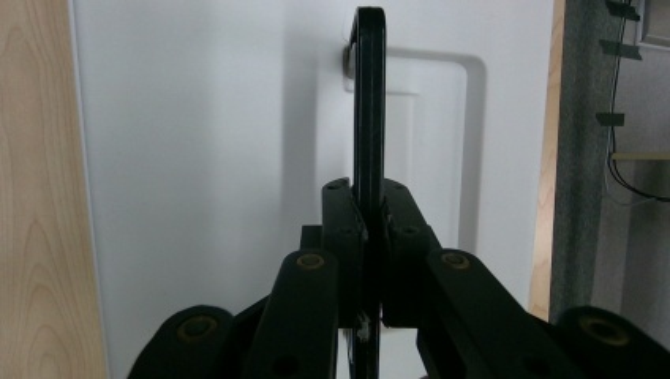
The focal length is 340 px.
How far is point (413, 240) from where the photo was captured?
3.05 inches

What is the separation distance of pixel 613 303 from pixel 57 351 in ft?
5.491

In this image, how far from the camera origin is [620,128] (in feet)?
4.007

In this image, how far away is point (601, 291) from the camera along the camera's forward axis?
1.269 m

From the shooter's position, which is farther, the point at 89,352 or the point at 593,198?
the point at 593,198

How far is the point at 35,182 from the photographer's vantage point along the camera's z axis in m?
0.233

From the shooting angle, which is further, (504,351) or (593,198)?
(593,198)

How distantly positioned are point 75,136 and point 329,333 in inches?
10.41

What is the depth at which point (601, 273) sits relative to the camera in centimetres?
126.0

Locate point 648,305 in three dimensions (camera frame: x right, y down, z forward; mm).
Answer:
(1244, 461, 1352)

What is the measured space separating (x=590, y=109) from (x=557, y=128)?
3.468 ft

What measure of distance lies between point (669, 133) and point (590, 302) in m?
0.708

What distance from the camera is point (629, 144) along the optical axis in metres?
1.241

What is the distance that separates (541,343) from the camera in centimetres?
5.1

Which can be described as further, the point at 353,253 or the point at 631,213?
the point at 631,213

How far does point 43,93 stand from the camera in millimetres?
231

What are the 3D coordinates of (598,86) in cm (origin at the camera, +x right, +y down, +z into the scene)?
(90.9, -35.6, 117.4)
